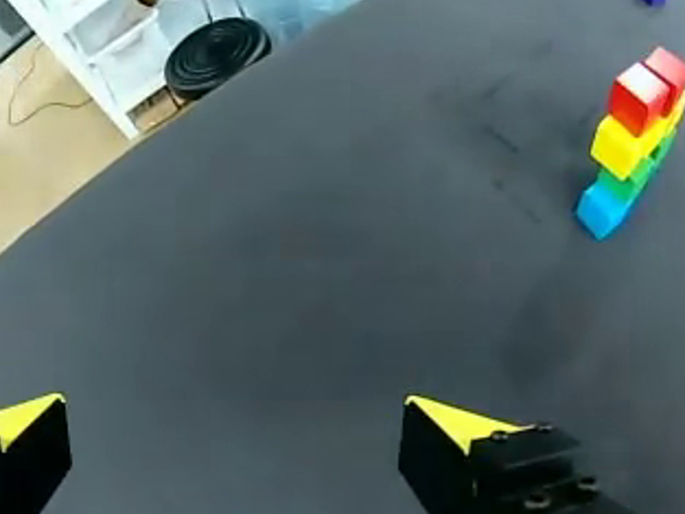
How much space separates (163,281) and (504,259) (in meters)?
0.28

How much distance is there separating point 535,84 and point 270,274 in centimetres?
30.4

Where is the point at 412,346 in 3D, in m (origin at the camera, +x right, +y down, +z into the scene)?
(0.050, 0.061, 0.313)

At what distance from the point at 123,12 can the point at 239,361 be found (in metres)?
1.51

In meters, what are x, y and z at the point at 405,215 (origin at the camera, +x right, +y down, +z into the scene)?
(0.050, -0.032, 0.359)

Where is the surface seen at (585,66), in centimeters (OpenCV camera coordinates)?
(25.6, -18.1, 39.1)

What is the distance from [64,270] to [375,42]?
0.40 meters

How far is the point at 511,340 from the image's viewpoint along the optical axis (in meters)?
0.30

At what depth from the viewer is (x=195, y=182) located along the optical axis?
414 millimetres

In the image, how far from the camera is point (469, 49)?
427 mm

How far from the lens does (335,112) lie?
41.9 centimetres

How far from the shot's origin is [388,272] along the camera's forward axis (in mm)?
341

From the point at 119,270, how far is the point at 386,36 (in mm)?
365

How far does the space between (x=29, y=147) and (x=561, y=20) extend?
2.14 meters

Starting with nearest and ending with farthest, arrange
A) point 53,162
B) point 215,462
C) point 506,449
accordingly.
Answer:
1. point 506,449
2. point 215,462
3. point 53,162

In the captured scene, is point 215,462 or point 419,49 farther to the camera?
point 419,49

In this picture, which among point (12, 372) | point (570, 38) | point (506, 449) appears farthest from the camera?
point (570, 38)

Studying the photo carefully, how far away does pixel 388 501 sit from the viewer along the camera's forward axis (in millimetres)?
268

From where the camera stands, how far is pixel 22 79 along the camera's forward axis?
204.7cm

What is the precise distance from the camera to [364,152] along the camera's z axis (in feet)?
1.29

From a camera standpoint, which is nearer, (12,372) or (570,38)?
(12,372)

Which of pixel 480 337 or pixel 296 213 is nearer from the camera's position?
pixel 480 337

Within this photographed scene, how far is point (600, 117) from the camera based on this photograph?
363 millimetres
